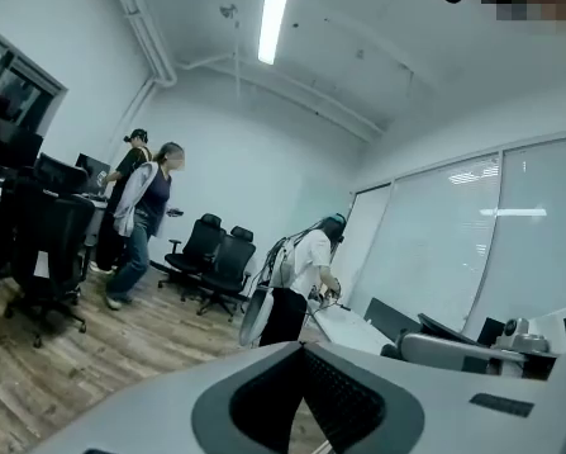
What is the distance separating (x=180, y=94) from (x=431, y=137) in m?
3.73

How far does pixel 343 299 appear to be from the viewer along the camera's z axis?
211.0cm

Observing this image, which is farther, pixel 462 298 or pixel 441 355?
pixel 462 298

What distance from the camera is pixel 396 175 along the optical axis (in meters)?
2.03

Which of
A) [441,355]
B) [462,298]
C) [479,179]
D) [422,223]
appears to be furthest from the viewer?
[422,223]

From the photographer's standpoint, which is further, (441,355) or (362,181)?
(362,181)

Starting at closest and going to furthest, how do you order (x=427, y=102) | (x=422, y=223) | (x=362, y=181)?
1. (x=422, y=223)
2. (x=427, y=102)
3. (x=362, y=181)

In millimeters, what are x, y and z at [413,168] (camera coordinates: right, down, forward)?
(1432, -698, 1836)

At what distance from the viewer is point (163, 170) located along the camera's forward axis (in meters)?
1.69

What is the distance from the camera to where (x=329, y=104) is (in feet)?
9.49

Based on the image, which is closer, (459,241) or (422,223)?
(459,241)

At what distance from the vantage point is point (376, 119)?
281.3cm

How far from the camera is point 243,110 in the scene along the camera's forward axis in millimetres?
2975

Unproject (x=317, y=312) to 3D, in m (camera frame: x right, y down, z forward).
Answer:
(0.270, 0.697, 1.446)

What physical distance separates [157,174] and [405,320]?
94.22 inches

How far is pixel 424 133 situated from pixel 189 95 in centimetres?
353.8

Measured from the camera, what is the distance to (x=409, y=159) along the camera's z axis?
6.426 ft

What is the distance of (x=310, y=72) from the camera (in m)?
2.52

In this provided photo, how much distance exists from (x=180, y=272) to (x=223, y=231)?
0.95 metres

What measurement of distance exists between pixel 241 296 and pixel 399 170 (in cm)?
290.7

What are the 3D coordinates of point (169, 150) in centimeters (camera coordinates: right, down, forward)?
(-107.2, -73.0, 166.2)

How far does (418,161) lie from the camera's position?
178.0 cm

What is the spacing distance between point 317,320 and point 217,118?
3.22m
